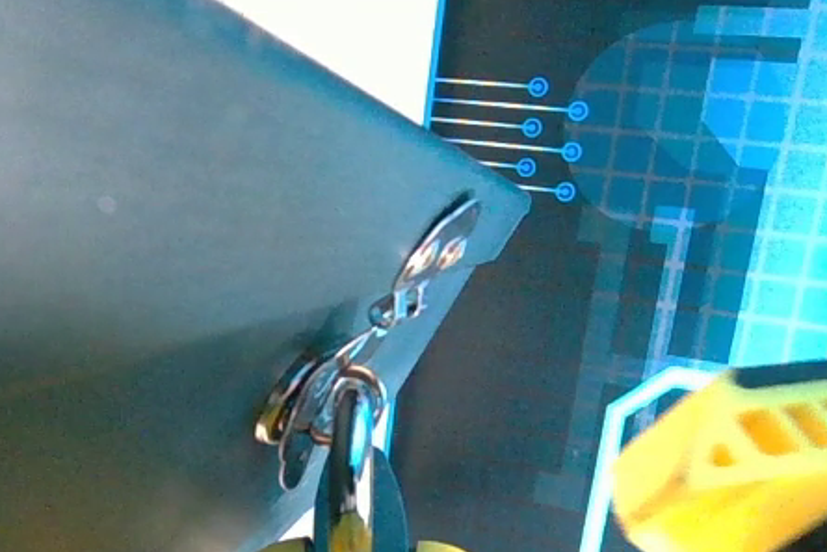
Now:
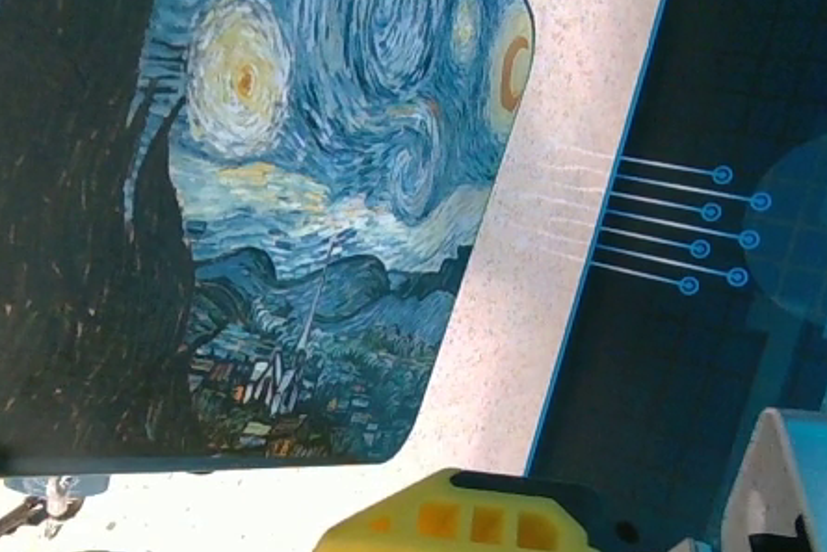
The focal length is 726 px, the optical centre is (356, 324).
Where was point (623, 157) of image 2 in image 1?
[437, 78]
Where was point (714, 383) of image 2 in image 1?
[556, 301]
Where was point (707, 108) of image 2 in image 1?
[514, 16]
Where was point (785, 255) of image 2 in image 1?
[607, 164]
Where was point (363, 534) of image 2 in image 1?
moved
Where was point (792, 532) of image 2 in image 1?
out of view
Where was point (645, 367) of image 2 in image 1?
[490, 294]
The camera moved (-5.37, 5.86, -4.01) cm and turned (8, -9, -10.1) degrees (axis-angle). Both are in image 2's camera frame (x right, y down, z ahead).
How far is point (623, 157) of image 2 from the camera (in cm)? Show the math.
Match in image 1: (437, 78)
Lens distortion: small
Without the rotation = (437, 78) rotated by (-8, 9, 10.1) degrees = (584, 208)
Disparity in y = 208 - 157 = 51 px
Pixels from centre = 208 - 324 = -116 px
Depth = (focal length * move down - pixels from centre * move ahead) / disparity = (726 * 5.86 - (-116) * (-4.01)) / 51 = (4254.36 - 465.16) / 51 = 3789.2 / 51 = 74.3 cm
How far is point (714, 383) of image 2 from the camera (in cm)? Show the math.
Match in image 1: (556, 301)
Lens distortion: small
Without the rotation = (556, 301) rotated by (-8, 9, 10.1) degrees = (679, 453)
Disparity in y = 453 - 383 = 70 px
Pixels from centre = 453 - 324 = 129 px
Depth = (focal length * move down - pixels from centre * move ahead) / disparity = (726 * 5.86 - 129 * (-4.01)) / 70 = (4254.36 - (-517.29)) / 70 = 4771.65 / 70 = 68.2 cm
